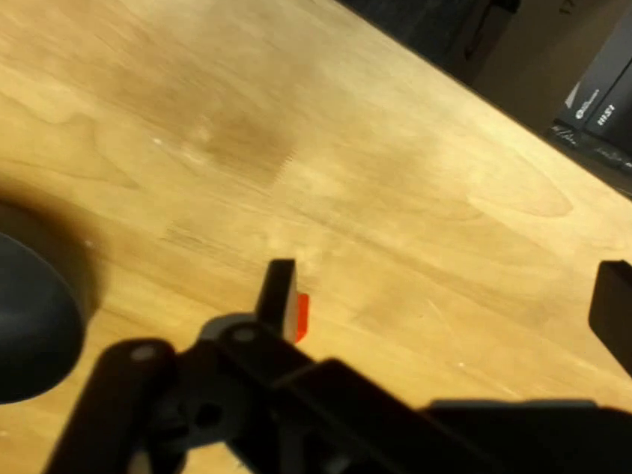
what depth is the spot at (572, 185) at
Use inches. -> 17.0 in.
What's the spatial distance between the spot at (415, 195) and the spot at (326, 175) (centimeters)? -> 7.4 cm.
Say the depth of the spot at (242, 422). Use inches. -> 4.6 in.
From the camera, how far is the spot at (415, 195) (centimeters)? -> 43.3 cm.
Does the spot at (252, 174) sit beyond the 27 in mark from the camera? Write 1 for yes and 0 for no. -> 0
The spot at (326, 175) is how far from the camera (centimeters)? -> 42.3 cm.
